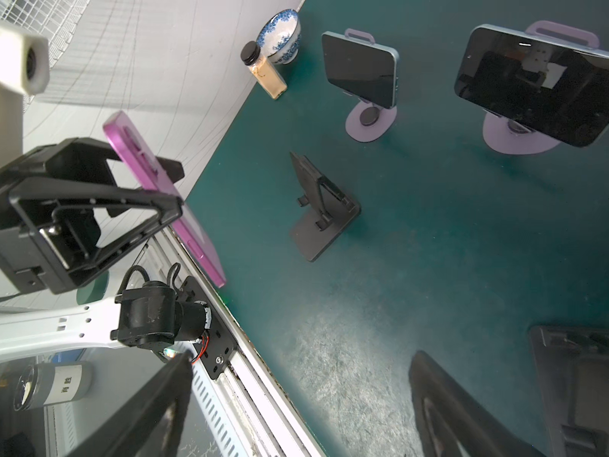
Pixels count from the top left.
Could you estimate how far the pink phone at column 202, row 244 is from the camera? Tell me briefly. Looks like 8.2 inches.
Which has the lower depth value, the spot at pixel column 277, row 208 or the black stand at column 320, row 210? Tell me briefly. It's the black stand at column 320, row 210.
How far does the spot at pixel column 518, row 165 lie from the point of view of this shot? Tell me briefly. Somewhere near 12.2 inches.
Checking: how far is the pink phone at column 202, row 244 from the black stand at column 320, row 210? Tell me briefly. It's about 7.3 inches.
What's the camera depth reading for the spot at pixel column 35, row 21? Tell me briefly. Estimated at 15.4 inches.
